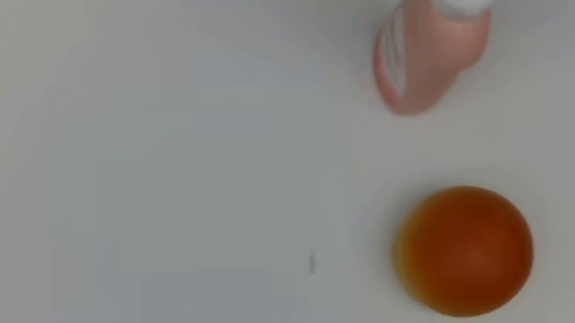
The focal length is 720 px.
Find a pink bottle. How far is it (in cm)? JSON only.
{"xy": [431, 37], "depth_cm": 33.9}
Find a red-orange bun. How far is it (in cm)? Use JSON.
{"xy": [462, 252], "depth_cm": 36.2}
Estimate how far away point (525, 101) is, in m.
0.428
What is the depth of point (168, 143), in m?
0.435
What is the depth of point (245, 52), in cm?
44.1
